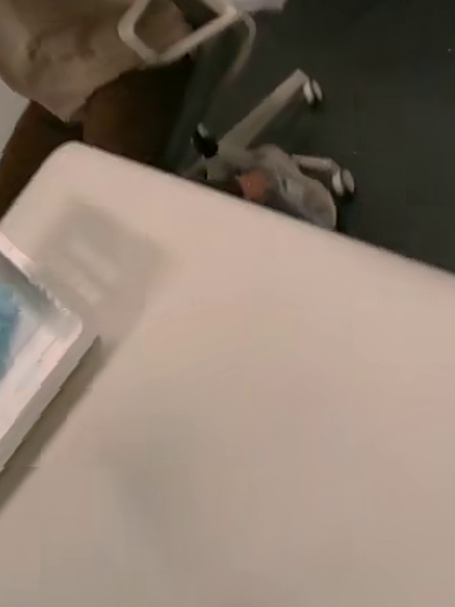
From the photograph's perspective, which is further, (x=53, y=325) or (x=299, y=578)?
(x=53, y=325)

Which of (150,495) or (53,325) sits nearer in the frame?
(150,495)

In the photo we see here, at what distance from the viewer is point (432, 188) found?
62.48 inches

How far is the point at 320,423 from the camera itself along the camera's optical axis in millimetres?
474

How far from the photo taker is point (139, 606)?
1.612ft

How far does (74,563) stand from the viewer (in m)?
0.550

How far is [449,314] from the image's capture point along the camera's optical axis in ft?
1.487

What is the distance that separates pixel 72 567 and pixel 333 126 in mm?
1631

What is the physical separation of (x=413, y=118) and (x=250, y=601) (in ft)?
5.145

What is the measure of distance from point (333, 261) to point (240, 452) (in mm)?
173

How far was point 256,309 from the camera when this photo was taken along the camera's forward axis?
1.861ft

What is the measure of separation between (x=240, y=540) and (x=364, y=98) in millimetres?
1681

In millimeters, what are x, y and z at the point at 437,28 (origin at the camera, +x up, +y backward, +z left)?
(818, -1858, -626)

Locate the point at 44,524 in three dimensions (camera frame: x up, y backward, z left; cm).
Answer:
(-20.1, -59.5, 16.7)

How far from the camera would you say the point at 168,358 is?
0.605 m

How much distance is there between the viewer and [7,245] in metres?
0.654

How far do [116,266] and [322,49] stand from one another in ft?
5.599

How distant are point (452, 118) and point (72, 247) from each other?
4.039 feet

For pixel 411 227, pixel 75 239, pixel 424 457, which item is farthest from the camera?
pixel 411 227

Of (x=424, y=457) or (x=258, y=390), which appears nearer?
(x=424, y=457)

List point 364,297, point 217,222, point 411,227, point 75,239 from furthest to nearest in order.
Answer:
point 411,227
point 75,239
point 217,222
point 364,297

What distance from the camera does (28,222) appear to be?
36.49 inches

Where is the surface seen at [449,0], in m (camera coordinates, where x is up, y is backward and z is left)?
(0.919, -1.890, -0.674)
